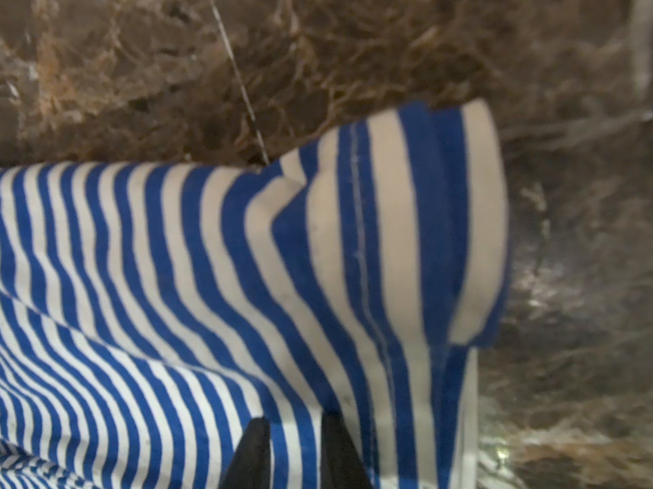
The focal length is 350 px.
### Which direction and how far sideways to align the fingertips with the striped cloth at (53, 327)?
7.7 centimeters left

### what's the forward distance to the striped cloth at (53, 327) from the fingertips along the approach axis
2.4 centimeters

